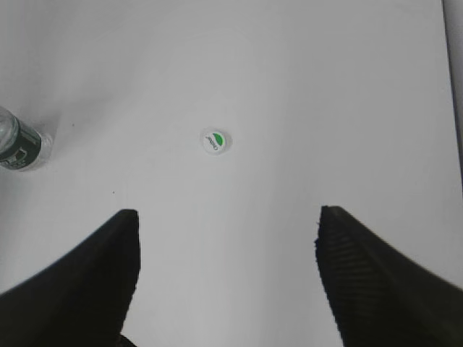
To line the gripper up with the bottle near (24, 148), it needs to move 9.4 inches left.
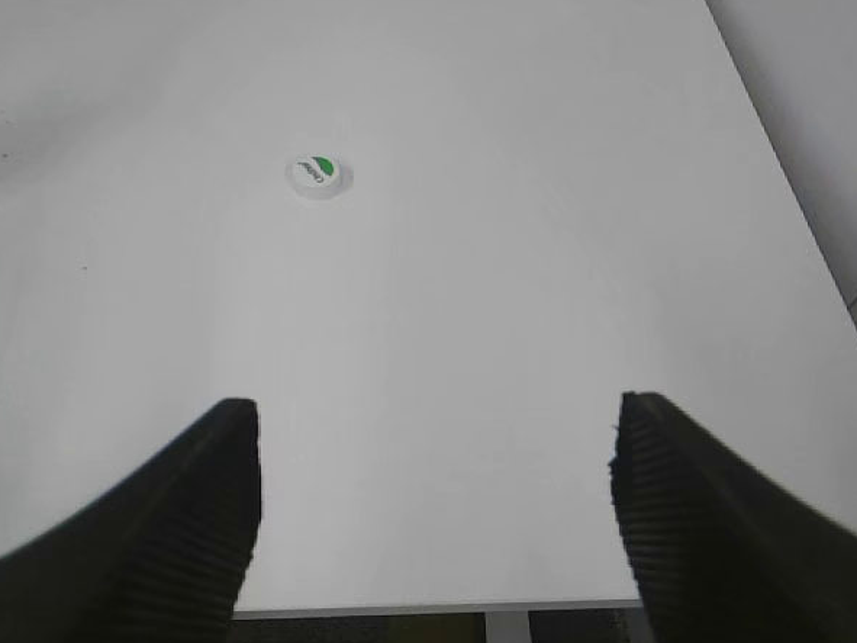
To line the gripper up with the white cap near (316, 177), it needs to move 2.9 inches left.
